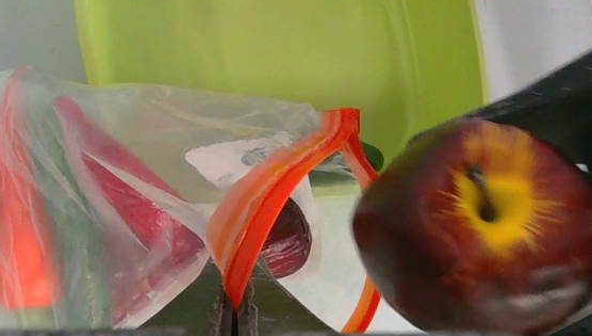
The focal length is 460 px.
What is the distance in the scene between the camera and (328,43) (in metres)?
0.463

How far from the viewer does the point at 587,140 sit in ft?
0.618

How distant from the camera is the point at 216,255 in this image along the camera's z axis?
0.118 m

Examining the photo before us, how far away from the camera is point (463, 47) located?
463mm

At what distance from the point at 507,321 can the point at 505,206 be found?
0.032m

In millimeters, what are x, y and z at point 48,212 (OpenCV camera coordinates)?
(-161, 29, 280)

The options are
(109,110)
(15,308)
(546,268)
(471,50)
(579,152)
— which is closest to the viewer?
(546,268)

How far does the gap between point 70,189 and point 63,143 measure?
1.25 inches

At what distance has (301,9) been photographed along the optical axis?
1.488 ft

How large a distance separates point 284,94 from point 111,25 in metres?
0.160

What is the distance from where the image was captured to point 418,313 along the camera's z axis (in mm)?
140

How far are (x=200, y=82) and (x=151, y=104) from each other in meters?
0.053

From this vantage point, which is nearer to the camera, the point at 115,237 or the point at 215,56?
the point at 115,237

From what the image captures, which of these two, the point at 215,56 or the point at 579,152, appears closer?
the point at 579,152

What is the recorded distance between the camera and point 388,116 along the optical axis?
1.595 feet

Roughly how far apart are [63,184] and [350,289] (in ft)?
0.887

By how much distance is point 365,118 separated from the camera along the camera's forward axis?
47.2cm

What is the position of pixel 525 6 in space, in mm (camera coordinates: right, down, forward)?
(298, -211, 648)

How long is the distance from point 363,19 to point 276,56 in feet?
0.390

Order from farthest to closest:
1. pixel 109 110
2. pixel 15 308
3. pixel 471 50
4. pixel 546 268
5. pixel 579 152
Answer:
pixel 471 50, pixel 109 110, pixel 15 308, pixel 579 152, pixel 546 268

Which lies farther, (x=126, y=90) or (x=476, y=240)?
(x=126, y=90)

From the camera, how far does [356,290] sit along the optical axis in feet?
1.423

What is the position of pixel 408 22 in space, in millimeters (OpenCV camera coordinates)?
(116, -152, 505)
